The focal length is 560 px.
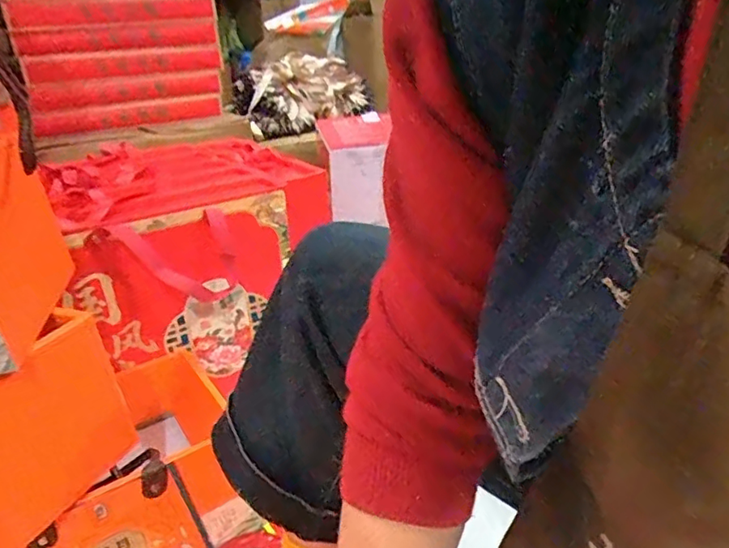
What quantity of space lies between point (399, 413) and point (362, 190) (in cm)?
94.3

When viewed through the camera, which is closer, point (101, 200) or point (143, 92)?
point (101, 200)

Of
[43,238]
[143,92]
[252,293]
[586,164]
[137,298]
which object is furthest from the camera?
[143,92]

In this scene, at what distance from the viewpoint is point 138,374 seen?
34.85 inches

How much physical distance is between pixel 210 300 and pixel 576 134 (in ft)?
2.47

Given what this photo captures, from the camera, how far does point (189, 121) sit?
1.31 metres

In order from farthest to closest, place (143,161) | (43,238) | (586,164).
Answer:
(143,161) > (43,238) > (586,164)

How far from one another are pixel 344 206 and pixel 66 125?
2.171 ft

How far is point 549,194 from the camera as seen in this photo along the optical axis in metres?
0.27

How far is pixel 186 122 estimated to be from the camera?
1.30 m

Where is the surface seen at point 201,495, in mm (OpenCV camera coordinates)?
(-210, 284, 723)

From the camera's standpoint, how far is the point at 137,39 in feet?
3.81

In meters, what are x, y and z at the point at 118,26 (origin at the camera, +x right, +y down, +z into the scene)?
(-0.463, -0.466, 1.061)

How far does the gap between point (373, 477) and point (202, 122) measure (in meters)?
1.18

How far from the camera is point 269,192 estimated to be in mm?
894

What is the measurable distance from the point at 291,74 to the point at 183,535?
119.1cm

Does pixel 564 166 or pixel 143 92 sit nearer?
pixel 564 166

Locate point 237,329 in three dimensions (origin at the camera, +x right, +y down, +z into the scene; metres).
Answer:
(-0.217, 0.095, 0.964)

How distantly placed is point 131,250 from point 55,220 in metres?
0.11

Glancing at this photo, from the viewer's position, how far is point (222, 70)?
148.4 cm

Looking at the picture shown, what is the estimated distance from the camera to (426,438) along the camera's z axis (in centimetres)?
31.4

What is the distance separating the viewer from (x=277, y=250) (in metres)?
0.95
